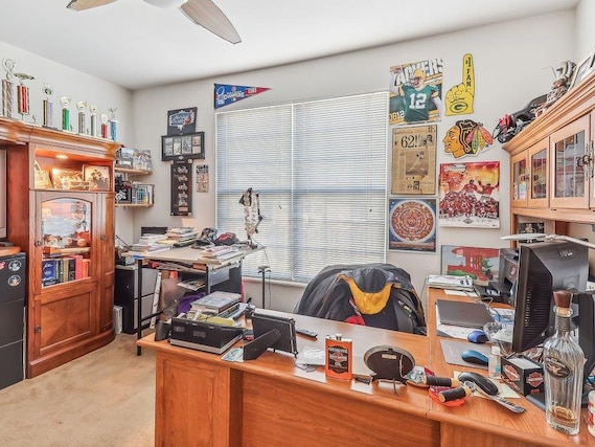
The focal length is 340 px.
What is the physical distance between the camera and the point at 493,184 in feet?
8.93

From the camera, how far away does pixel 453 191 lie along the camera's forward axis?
2.84m

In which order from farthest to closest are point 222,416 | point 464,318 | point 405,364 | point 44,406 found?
point 44,406 > point 464,318 > point 222,416 > point 405,364

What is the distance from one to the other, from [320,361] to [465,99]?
8.25ft

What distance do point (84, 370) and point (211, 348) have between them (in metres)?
2.09

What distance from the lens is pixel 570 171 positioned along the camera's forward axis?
4.98ft

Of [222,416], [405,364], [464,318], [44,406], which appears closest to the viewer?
[405,364]

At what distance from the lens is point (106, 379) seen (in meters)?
2.61

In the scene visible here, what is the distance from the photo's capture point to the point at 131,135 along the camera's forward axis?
4188mm

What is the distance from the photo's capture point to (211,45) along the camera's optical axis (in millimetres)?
2965

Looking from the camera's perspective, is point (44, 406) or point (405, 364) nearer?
point (405, 364)

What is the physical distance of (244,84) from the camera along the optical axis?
3593 mm

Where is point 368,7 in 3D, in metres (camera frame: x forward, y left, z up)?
(2.40, -0.51, 1.54)

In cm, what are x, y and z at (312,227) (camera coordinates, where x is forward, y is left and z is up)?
(339, -15, -4)

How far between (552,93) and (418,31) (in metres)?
1.33

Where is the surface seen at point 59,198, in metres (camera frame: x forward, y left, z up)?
(2.81, 1.99, 0.21)

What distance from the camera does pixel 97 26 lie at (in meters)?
2.64

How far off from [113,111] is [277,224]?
200cm

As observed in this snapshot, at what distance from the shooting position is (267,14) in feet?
8.09

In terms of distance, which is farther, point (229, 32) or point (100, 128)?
point (100, 128)

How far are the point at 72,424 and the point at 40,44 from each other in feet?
9.97

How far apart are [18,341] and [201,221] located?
1.92 metres

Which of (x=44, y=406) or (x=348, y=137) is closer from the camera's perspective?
(x=44, y=406)
